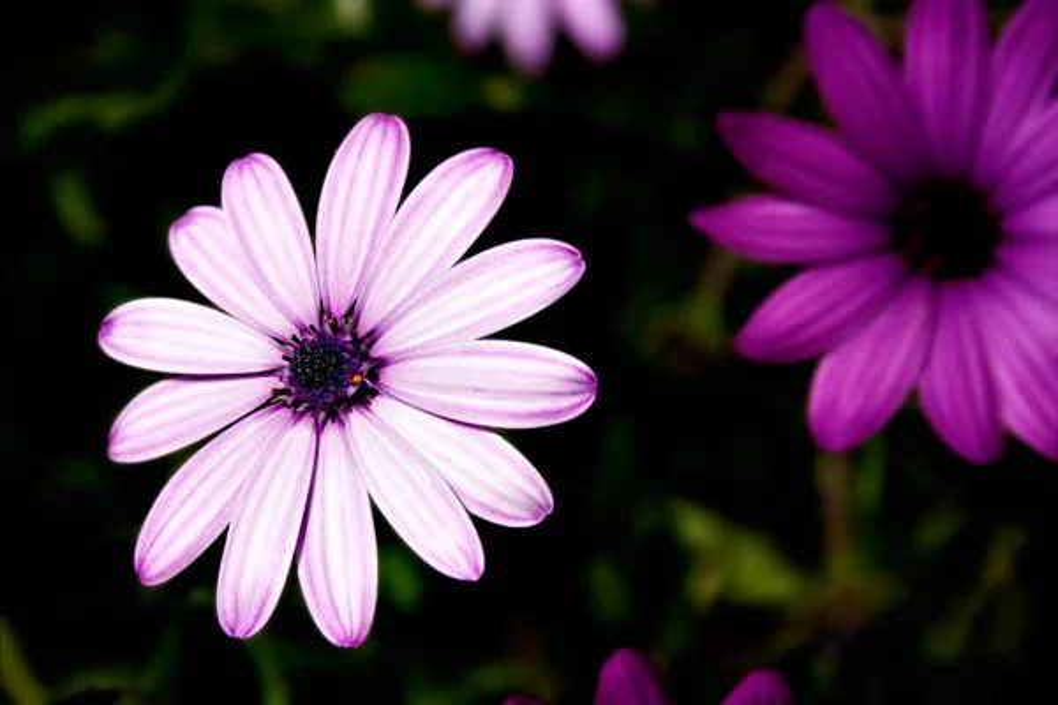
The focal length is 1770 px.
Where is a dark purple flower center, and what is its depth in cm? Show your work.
Location: (946, 230)
Endpoints: (900, 208), (993, 249)
Span in the image = sqrt((993 - 900)^2 + (249 - 208)^2) = 102 px
True span ≈ 1.3 cm
Distance = focal length * true span / span in the image = 1770 * 1.3 / 102 = 22.6 cm
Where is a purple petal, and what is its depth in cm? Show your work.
Location: (339, 545)
Endpoints: (335, 422), (342, 645)
Span in the image = sqrt((342 - 335)^2 + (645 - 422)^2) = 223 px
True span ≈ 2.4 cm
Distance = focal length * true span / span in the image = 1770 * 2.4 / 223 = 19.0 cm
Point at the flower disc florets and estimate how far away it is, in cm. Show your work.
Location: (327, 371)
Endpoints: (286, 402), (364, 344)
Span in the image = sqrt((364 - 286)^2 + (402 - 344)^2) = 97 px
True span ≈ 1.1 cm
Distance = focal length * true span / span in the image = 1770 * 1.1 / 97 = 20.1 cm
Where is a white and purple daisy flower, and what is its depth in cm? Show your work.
Location: (342, 379)
Endpoints: (221, 623), (496, 152)
Span in the image = sqrt((496 - 221)^2 + (623 - 152)^2) = 545 px
True span ≈ 6.1 cm
Distance = focal length * true span / span in the image = 1770 * 6.1 / 545 = 19.8 cm
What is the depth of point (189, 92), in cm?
27.0
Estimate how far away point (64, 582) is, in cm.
25.3
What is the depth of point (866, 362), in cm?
21.4
